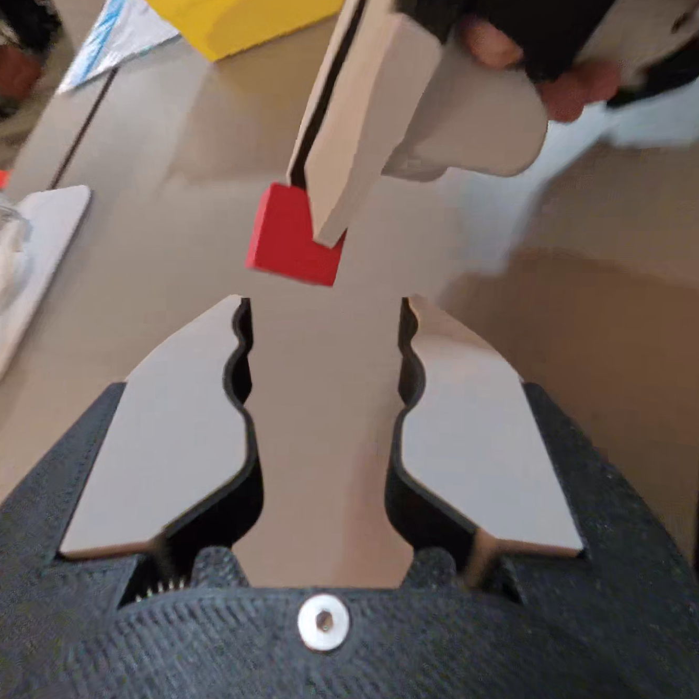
1. Which one's further back, pixel (386,171) or pixel (130,130)? Answer in JSON.
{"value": "pixel (130,130)"}
2. How far is pixel (169,560) from me, looking through this camera, in cm? A rough figure will do. Answer in JSON.
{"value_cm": 6}
3. I want to know how far pixel (486,95) is from pixel (203,486). (Unit: cm) A rough figure will do. Answer in JSON.
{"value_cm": 12}
4. From where this photo was taken, how far away is pixel (486,95), in cm? A rough figure will do. Answer in JSON.
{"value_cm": 11}
5. How far does pixel (203,486) lie from the point of view of this shot, in cm? A rough figure will do. Answer in JSON.
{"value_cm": 7}
6. Please compute the straight-line distance between pixel (169,560) and pixel (474,303). (Unit: cm) A rough figure will do. Answer in JSON.
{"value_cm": 16}
7. Looking at this photo, what's the depth of pixel (441,480), in cm? A rough figure will do. Answer in JSON.
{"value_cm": 7}
